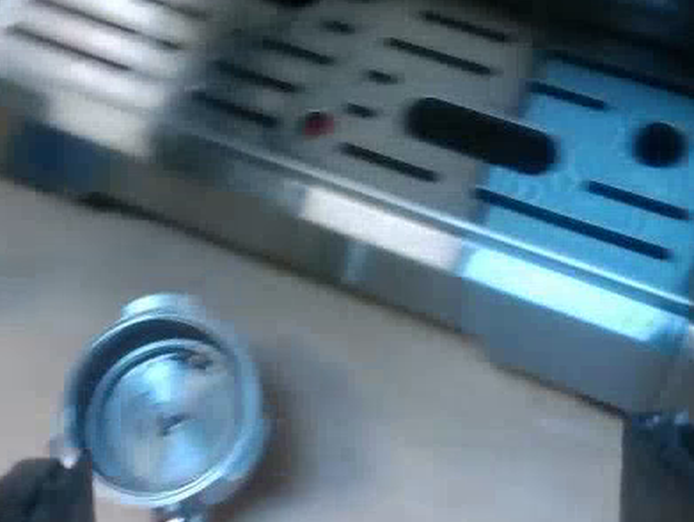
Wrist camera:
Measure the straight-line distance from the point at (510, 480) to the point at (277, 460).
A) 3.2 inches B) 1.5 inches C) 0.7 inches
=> A) 3.2 inches
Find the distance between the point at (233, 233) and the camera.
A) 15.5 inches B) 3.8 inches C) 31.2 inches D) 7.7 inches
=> A) 15.5 inches
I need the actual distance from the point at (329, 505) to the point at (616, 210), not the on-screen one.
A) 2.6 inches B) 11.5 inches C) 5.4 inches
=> C) 5.4 inches
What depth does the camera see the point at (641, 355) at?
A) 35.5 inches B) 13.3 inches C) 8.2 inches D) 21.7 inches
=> B) 13.3 inches
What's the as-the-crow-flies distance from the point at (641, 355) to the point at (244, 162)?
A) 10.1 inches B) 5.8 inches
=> B) 5.8 inches
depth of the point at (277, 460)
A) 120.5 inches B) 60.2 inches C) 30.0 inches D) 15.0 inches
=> D) 15.0 inches
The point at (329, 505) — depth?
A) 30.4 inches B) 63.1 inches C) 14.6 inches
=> C) 14.6 inches
